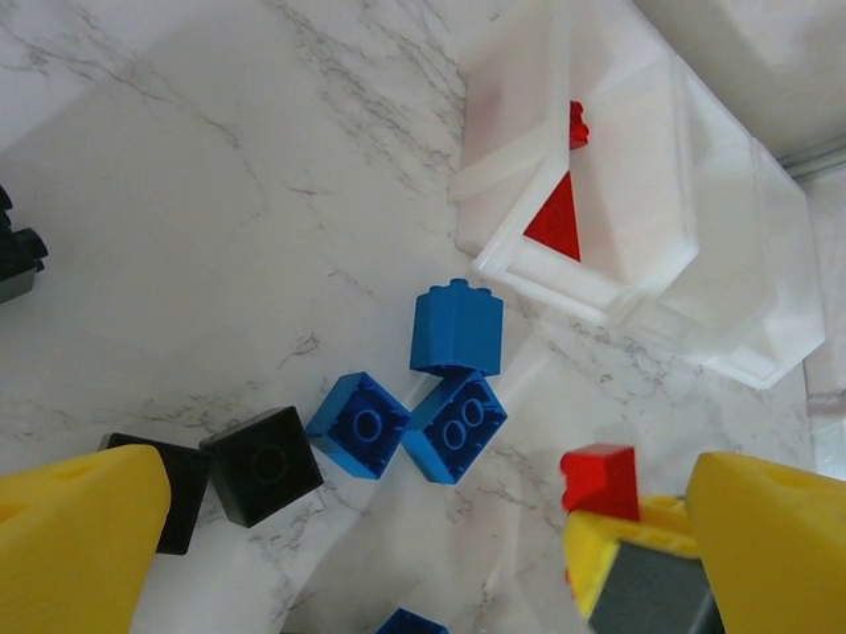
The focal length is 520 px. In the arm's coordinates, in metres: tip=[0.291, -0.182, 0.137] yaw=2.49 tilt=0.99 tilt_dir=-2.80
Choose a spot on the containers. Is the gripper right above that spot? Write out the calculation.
Containers: at (621, 198)
Going straight down, the gripper lands at: (228, 463)
Error right in the image ≈ 0.225 m
Error up in the image ≈ 0.163 m
Image right, in the arm's axes = (cos(yaw), sin(yaw)) = (cos(2.49), sin(2.49)) = (-0.795, 0.606)
Image up, in the arm's axes = (-sin(yaw), cos(yaw)) = (-0.606, -0.795)
Move = error right × image right + error up × image up = 0.225 × (-0.795, 0.606) + 0.163 × (-0.606, -0.795) = (-0.278, 0.007) m
Goal = tip + move = (0.291, -0.182) + (-0.278, 0.007) = (0.013, -0.175) m
Length of the move = √((-0.278)² + 0.007²) = 0.278 m
Lined up (within 0.02 m)? 0.278 ≥ 0.02, so no
